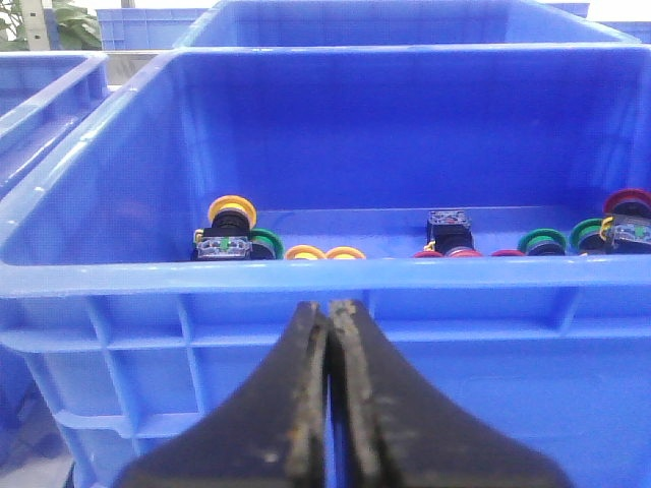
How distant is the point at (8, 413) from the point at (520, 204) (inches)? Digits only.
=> 17.9
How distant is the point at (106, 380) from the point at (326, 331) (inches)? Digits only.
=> 5.1
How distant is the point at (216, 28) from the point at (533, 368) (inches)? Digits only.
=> 21.9
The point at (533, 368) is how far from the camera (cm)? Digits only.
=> 19.5
